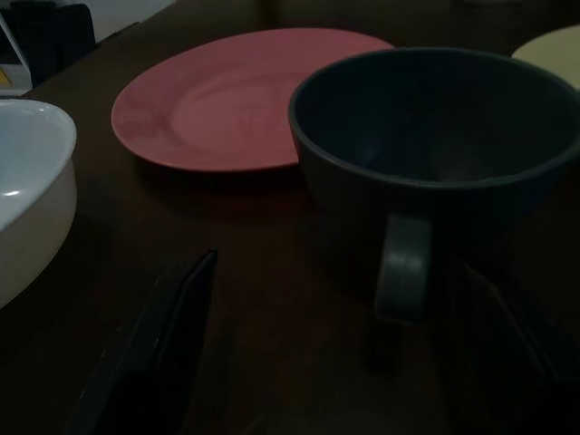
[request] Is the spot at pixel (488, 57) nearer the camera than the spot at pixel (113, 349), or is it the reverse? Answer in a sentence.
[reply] Pretty sure it's the spot at pixel (113, 349).
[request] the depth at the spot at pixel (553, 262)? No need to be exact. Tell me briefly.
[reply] Somewhere near 6 inches.
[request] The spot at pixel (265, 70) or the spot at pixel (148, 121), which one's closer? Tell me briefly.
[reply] Should be the spot at pixel (148, 121).
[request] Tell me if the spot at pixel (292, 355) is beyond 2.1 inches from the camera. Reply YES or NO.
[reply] YES
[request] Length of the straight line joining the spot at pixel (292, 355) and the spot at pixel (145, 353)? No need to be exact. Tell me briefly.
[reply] Around 3 inches, point to point.
